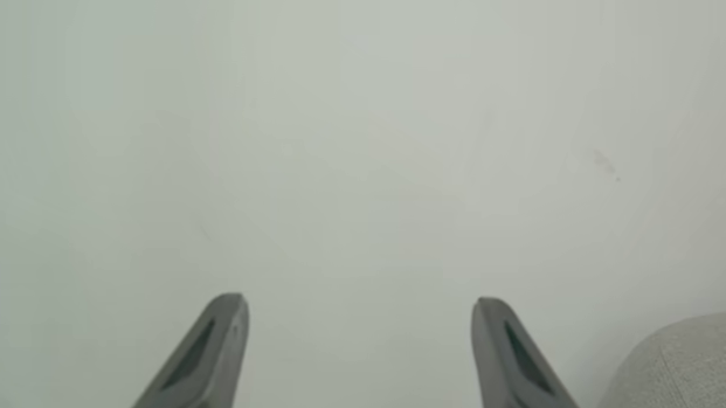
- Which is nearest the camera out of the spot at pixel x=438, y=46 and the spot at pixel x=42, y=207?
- The spot at pixel x=438, y=46
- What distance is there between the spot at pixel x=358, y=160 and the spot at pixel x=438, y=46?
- 13.7 cm
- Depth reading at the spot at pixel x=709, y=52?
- 51.8 cm
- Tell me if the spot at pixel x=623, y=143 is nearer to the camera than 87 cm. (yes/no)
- Yes
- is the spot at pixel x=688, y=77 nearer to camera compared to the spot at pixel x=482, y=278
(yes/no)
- Yes
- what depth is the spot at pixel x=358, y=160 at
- 60.7 cm
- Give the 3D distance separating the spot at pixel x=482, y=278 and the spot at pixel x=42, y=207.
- 53.2 cm
